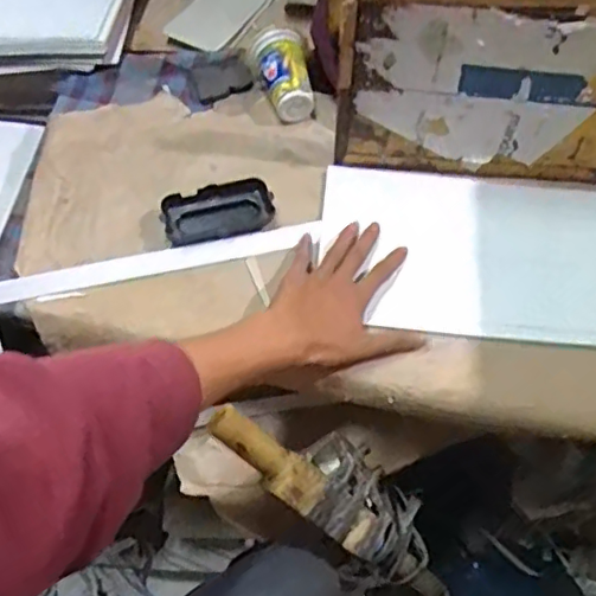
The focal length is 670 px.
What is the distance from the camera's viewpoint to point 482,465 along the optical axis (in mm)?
1158

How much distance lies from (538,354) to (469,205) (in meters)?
0.180

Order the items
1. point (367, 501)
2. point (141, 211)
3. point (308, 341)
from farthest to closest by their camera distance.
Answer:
point (141, 211) → point (367, 501) → point (308, 341)

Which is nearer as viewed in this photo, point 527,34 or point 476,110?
point 527,34

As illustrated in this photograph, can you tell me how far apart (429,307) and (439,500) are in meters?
0.629

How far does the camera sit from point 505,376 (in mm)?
621

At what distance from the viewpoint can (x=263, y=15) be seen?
0.868m

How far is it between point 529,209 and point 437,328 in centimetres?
18.7

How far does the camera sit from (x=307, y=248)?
67.8cm

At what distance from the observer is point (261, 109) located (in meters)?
0.779

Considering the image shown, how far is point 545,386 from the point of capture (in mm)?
616

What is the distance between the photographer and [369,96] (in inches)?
26.10

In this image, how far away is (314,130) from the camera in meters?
0.753

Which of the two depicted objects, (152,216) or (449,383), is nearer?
(449,383)

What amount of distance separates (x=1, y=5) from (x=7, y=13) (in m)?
0.030

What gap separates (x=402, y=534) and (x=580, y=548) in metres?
0.638

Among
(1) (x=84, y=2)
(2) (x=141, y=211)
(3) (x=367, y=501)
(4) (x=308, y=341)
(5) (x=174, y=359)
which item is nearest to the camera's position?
(5) (x=174, y=359)

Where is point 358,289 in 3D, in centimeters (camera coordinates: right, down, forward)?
(5.8, -0.8, 64.1)

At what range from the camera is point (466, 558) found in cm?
106.6

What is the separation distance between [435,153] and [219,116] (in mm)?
246

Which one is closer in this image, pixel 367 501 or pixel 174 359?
pixel 174 359

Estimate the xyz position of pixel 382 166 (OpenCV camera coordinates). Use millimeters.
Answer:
(90, -141, 729)

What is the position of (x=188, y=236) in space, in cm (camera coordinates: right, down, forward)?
(-10.9, -6.1, 68.4)
